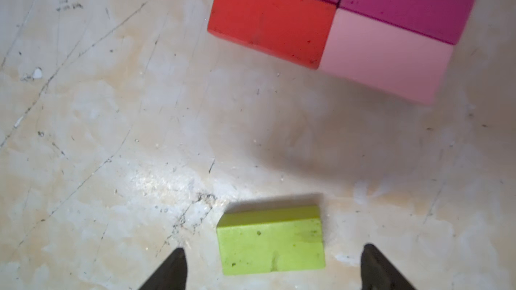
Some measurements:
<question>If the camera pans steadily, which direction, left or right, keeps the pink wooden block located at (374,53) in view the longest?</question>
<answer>right</answer>
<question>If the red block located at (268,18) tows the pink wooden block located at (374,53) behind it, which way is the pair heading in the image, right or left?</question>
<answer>left</answer>
